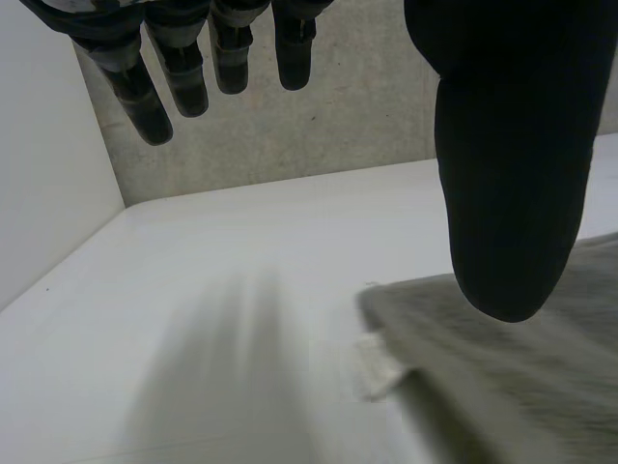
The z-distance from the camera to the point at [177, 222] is 54.5 cm.
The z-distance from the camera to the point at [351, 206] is 50.6 cm.
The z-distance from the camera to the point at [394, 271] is 32.8 cm.
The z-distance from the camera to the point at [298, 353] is 24.4 cm.
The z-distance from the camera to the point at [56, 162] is 49.1 cm.
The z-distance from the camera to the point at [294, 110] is 65.2 cm.
